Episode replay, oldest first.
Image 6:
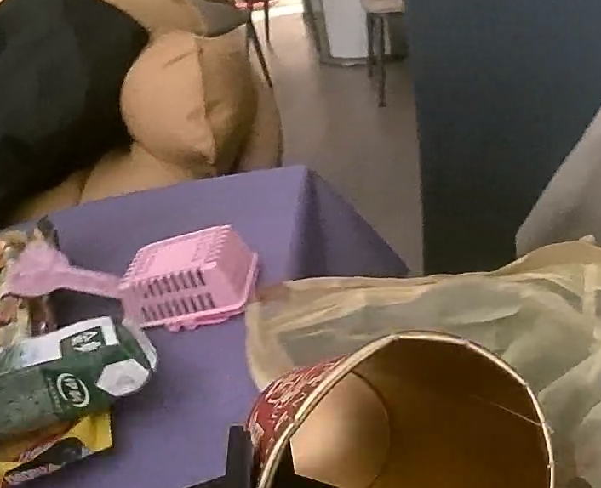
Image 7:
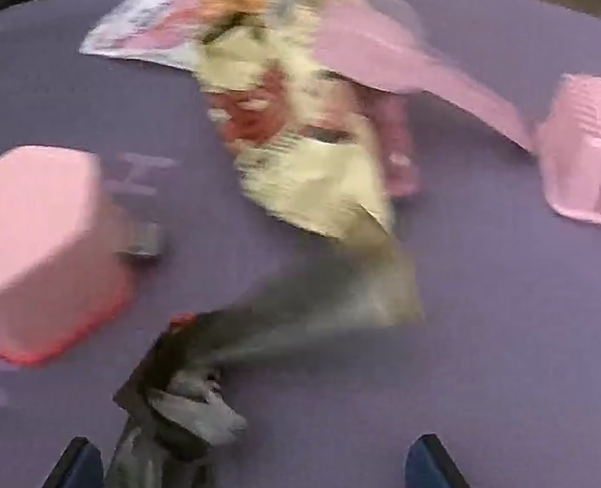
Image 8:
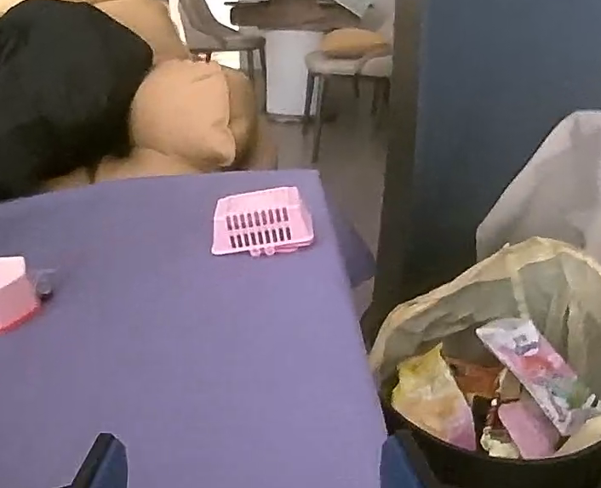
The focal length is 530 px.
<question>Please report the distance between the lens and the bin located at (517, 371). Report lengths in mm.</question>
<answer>345 millimeters</answer>
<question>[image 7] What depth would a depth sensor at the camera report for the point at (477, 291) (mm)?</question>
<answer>152 millimeters</answer>
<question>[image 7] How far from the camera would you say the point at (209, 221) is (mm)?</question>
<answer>173 millimeters</answer>
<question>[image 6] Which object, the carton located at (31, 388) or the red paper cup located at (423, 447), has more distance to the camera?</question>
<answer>the carton</answer>
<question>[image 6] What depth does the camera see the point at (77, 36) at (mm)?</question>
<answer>699 millimeters</answer>
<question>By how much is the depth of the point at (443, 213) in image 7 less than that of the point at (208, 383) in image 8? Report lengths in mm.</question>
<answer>113 millimeters</answer>
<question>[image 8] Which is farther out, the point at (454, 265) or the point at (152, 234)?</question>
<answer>the point at (454, 265)</answer>
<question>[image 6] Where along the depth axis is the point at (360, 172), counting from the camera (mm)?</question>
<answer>1732 millimeters</answer>
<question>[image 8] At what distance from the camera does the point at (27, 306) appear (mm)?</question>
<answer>352 millimeters</answer>
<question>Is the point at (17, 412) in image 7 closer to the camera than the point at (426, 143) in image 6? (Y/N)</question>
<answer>Y</answer>
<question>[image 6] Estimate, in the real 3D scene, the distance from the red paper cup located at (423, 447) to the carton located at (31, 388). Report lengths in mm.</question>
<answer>182 millimeters</answer>
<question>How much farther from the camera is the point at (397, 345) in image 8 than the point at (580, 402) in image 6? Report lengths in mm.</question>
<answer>194 millimeters</answer>
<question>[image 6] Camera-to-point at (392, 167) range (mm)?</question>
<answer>1720 millimeters</answer>
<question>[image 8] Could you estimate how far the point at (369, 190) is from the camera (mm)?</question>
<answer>2081 millimeters</answer>
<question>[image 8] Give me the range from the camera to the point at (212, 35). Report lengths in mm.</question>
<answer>3191 millimeters</answer>
